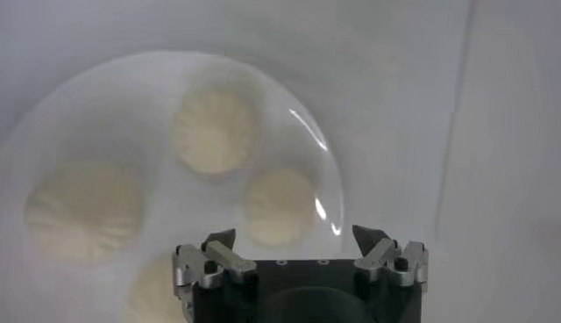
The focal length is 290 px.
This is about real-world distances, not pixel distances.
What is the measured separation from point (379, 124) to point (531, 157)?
0.34 meters

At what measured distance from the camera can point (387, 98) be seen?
391 mm

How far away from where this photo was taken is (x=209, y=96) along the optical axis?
0.950 feet

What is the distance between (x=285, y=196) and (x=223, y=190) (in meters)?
0.07

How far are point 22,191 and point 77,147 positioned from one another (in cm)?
5.3

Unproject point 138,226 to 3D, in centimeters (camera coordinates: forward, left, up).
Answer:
(27.1, 13.6, -5.6)

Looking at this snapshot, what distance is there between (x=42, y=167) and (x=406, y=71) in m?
0.43

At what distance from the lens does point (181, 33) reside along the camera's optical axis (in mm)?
286

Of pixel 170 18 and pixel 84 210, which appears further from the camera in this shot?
pixel 170 18

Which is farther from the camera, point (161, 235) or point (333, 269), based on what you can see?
point (161, 235)

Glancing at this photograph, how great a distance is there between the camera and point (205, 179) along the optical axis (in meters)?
0.29

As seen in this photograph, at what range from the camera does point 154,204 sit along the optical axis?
27.6cm

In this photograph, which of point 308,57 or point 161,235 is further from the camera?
point 308,57

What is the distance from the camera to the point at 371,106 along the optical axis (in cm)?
38.1

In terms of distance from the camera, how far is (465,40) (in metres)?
0.45

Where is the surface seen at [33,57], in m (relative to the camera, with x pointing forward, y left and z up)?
(0.240, 0.209, 0.092)

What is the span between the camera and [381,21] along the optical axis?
384mm

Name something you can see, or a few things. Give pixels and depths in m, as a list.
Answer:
- baozi (280, 206): 0.328 m
- plate (52, 105): 0.239 m
